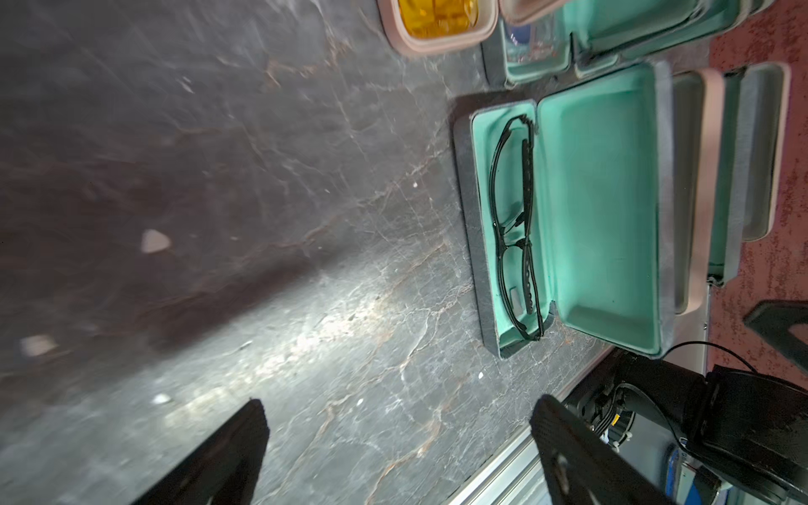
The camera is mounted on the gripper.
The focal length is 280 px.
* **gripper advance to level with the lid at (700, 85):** 5 in
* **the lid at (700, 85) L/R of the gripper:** right
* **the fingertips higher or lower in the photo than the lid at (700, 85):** lower
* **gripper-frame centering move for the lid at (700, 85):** right 7 in; up 4 in
